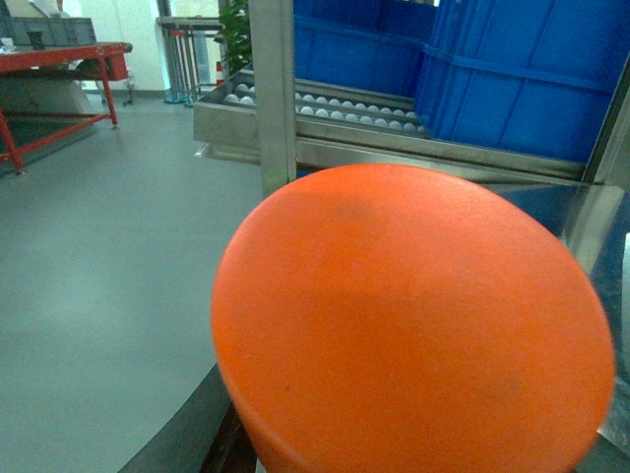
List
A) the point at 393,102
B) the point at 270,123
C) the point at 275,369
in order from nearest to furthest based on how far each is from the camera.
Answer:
1. the point at 275,369
2. the point at 270,123
3. the point at 393,102

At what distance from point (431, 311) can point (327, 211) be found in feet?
0.09

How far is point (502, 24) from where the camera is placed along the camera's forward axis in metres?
0.70

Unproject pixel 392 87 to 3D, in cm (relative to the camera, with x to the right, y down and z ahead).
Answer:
(21.3, -47.9, 119.9)

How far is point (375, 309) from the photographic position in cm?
6.5

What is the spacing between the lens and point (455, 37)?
2.513 feet

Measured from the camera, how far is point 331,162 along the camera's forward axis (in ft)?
2.42

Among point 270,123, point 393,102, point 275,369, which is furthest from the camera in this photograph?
point 393,102

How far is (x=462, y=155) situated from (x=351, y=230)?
756 millimetres

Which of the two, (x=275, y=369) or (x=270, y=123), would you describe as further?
(x=270, y=123)

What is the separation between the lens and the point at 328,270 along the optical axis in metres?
0.07

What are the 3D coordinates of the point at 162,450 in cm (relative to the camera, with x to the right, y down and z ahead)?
(-2.6, 3.3, 6.4)

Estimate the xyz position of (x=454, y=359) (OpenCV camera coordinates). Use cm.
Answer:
(2.0, 1.7, 6.1)

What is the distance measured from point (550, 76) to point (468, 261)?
2.695 feet

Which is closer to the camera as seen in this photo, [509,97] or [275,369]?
[275,369]

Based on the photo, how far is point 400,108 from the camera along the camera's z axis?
1.14 metres

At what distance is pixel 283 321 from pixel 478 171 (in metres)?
0.76

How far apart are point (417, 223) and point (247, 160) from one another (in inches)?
28.84

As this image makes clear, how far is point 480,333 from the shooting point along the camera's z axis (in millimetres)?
62

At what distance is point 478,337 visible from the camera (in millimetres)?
62

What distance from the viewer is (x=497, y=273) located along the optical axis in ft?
0.22

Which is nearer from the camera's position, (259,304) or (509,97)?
(259,304)

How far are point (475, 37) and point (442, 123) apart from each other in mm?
159
